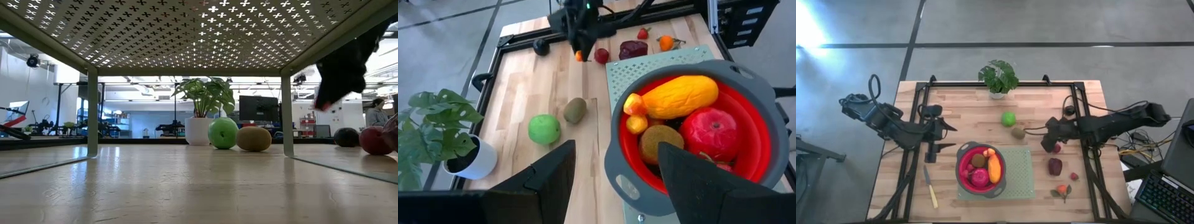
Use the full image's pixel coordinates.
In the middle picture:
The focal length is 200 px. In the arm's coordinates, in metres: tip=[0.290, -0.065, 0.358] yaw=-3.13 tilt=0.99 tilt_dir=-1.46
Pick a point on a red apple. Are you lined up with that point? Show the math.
Red apple: at (713, 134)
Spot straight below the gripper: (628, 205)
Gap right in the image ≈ 0.111 m
Gap up in the image ≈ 0.077 m
Image right, in the arm's axes = (cos(yaw), sin(yaw)) = (cos(-3.13), sin(-3.13)) = (-1.000, -0.012)
Image up, in the arm's axes = (-sin(yaw), cos(yaw)) = (0.012, -1.000)
Move = gap right × image right + gap up × image up = 0.111 × (-1.000, -0.012) + 0.077 × (0.012, -1.000) = (-0.110, -0.078) m
Target = tip + move = (0.290, -0.065) + (-0.110, -0.078) = (0.180, -0.143) m
Length of the move = √((-0.110)² + (-0.078)²) = 0.135 m
Lined up (within 0.02 m)? 0.135 ≥ 0.02, so no
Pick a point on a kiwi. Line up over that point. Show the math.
Kiwi: at (650, 140)
Spot straight below the gripper: (628, 205)
Gap right in the image ≈ 0.035 m
Gap up in the image ≈ 0.077 m
Image right, in the arm's axes = (cos(yaw), sin(yaw)) = (cos(-3.13), sin(-3.13)) = (-1.000, -0.012)
Image up, in the arm's axes = (-sin(yaw), cos(yaw)) = (0.012, -1.000)
Move = gap right × image right + gap up × image up = 0.035 × (-1.000, -0.012) + 0.077 × (0.012, -1.000) = (-0.034, -0.077) m
Target = tip + move = (0.290, -0.065) + (-0.034, -0.077) = (0.256, -0.142) m
Length of the move = √((-0.034)² + (-0.077)²) = 0.084 m
Lined up already (within 0.02 m)? 0.084 ≥ 0.02, so no
